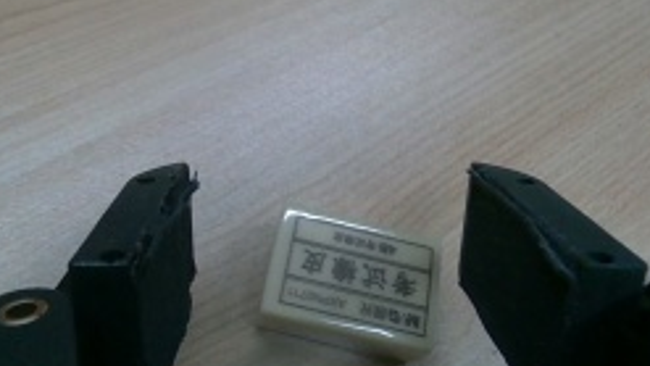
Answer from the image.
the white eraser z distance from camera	10.9 cm
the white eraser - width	2.3 cm
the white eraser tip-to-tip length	3.3 cm
